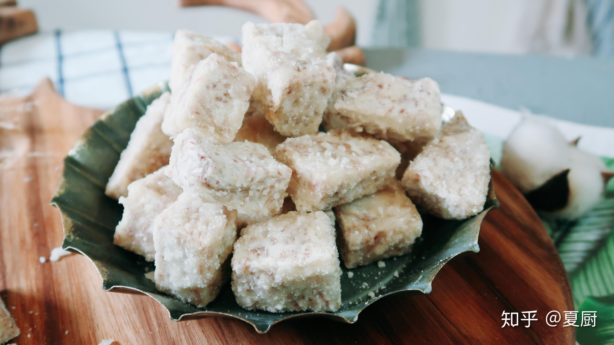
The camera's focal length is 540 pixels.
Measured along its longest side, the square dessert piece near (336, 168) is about 4.6 centimeters.
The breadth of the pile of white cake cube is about 14.3 centimeters.
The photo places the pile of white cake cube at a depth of 18.8 centimeters.
